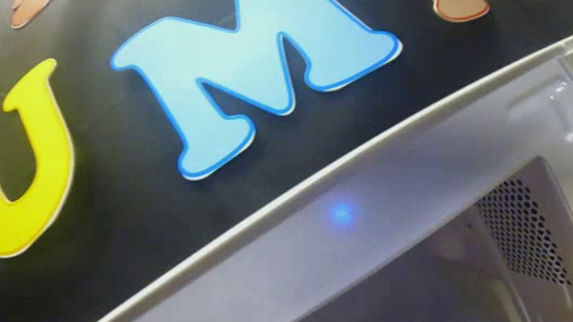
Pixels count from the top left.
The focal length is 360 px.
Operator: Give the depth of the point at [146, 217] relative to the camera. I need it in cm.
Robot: 43.1
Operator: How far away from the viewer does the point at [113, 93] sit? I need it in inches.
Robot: 18.5
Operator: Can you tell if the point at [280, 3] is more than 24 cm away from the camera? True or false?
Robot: true
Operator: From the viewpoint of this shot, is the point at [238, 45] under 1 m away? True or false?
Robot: true
